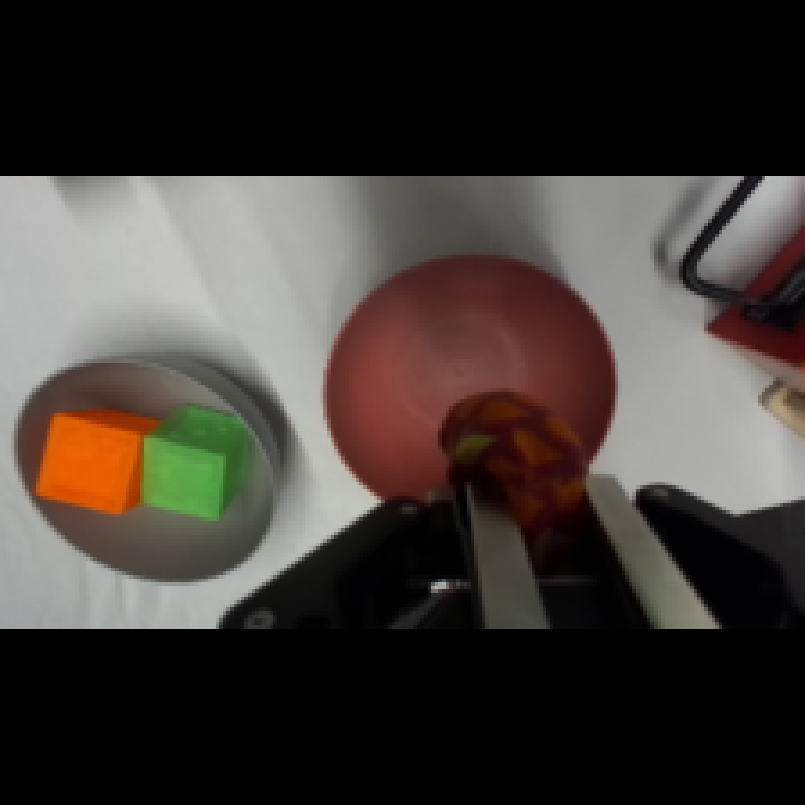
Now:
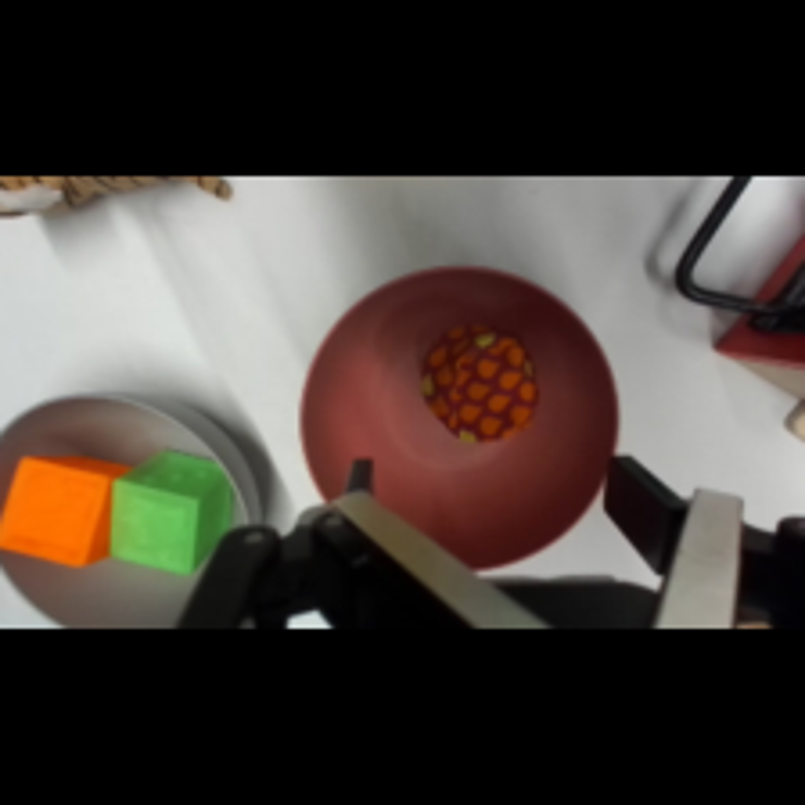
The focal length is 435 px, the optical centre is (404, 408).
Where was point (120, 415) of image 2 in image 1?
[141, 371]
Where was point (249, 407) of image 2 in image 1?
[266, 367]
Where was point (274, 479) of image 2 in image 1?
[290, 434]
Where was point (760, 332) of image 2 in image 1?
[751, 321]
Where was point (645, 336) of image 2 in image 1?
[646, 315]
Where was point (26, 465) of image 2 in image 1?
[59, 422]
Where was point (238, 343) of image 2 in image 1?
[256, 305]
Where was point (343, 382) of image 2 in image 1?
[361, 351]
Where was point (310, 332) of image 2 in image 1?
[327, 297]
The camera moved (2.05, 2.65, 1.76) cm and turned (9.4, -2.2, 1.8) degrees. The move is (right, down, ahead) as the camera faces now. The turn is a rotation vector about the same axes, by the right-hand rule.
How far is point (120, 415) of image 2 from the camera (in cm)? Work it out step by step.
Match in image 1: (141, 371)
Lens distortion: small
Corrected for the turn = (141, 371) rotated by (-9.4, 2.2, -1.8) degrees = (163, 450)
Shift in x = 163 - 120 = 43 px
Pixels from centre = 163 - 404 = -241 px
Depth = (focal length * move right - pixels from centre * move ahead) / shift = (435 * 2.05 - (-241) * 1.76) / 43 = (891.75 - (-424.16)) / 43 = 1315.91 / 43 = 30.6 cm
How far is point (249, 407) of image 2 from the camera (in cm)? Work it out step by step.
Match in image 1: (266, 367)
Lens distortion: small
Corrected for the turn = (266, 367) rotated by (-9.4, 2.2, -1.8) degrees = (284, 443)
Shift in y = 443 - 407 = 36 px
Pixels from centre = 443 - 408 = 35 px
Depth = (focal length * move down - pixels from centre * move ahead) / shift = (435 * 2.65 - 35 * 1.76) / 36 = (1152.75 - 61.6) / 36 = 1091.15 / 36 = 30.3 cm
